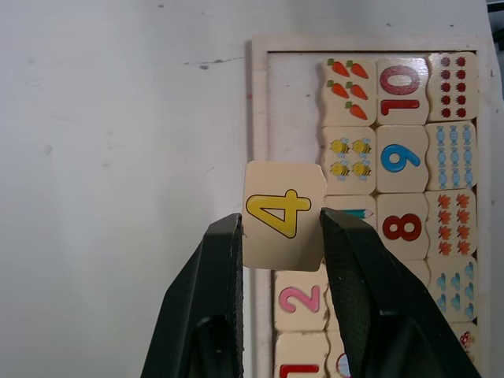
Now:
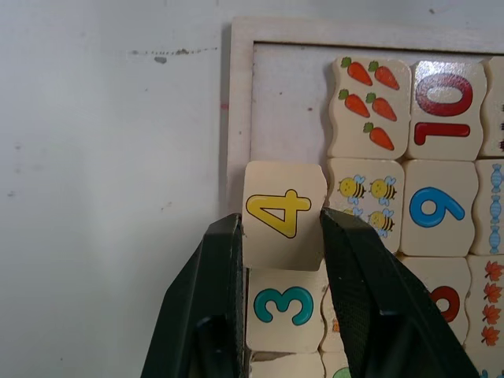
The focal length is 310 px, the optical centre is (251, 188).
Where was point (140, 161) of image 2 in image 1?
[193, 137]
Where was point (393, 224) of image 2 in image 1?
[370, 170]
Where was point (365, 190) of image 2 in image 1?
[349, 148]
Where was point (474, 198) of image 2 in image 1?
[426, 150]
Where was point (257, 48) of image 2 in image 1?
[270, 56]
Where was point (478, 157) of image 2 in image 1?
[426, 122]
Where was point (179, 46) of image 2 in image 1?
[216, 57]
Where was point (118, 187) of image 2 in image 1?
[179, 155]
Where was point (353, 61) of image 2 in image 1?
[335, 60]
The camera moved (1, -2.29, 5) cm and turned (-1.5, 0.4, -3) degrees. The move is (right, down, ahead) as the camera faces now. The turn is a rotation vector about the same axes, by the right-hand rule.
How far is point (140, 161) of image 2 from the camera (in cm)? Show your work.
Same point in image 1: (193, 137)
Lens distortion: small
Corrected for the turn = (193, 137) rotated by (1.5, -0.4, 3) degrees = (193, 126)
Parallax in x = 193 - 140 = 53 px
Pixels from centre = 193 - 251 = -58 px
Depth = (focal length × move right - pixels from centre × move ahead) / parallax = (310 × 1 - (-58) × 5) / 53 = (310 - (-290)) / 53 = 600 / 53 = 11.3 cm
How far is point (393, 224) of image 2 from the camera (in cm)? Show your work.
Same point in image 1: (370, 170)
Lens distortion: small
Corrected for the turn = (370, 170) rotated by (1.5, -0.4, 3) degrees = (369, 168)
Parallax in y = 168 - 224 = -56 px
Pixels from centre = 168 - 188 = -20 px
Depth = (focal length × move down - pixels from centre × move ahead) / parallax = (310 × (-2.29) - (-20) × 5) / (-56) = (-709.9 - (-100)) / (-56) = -609.9 / (-56) = 10.9 cm
